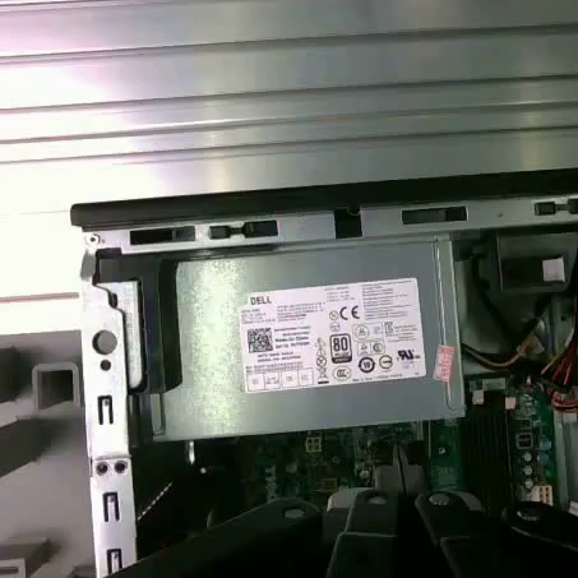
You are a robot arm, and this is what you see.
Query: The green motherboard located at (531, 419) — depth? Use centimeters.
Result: 35.7 centimeters.
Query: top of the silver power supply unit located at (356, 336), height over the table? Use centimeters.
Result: 15.6 centimeters.
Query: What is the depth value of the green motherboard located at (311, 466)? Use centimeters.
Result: 35.2 centimeters.
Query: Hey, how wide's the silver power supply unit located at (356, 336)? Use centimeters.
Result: 7.5 centimeters.
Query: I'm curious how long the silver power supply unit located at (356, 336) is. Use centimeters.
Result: 11.7 centimeters.
